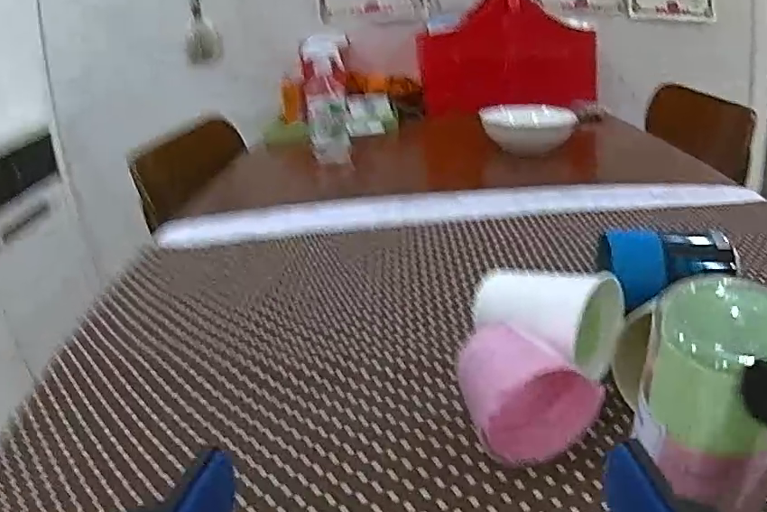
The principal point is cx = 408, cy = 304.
camera frame is x right, y down, z forward. where is the pink cup, in m? (0.060, 0.052, 0.287)
